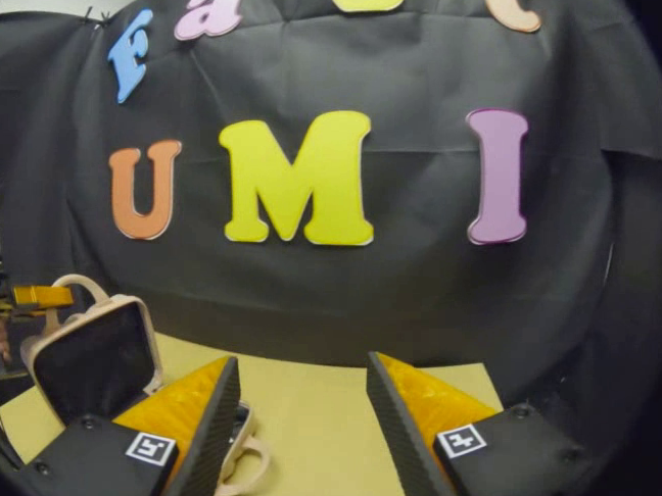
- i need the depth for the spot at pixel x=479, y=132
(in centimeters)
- 61.2 centimeters.
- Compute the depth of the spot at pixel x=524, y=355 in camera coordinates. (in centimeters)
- The camera is 70.9 centimeters from the spot at pixel x=524, y=355.
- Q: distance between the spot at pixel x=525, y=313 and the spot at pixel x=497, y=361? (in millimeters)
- Roughly 158 millimeters in a straight line.
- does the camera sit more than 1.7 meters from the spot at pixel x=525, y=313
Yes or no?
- no
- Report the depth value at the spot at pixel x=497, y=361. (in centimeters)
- Somewhere near 72.7 centimeters.
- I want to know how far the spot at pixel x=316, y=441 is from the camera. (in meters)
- Close to 0.562 meters.
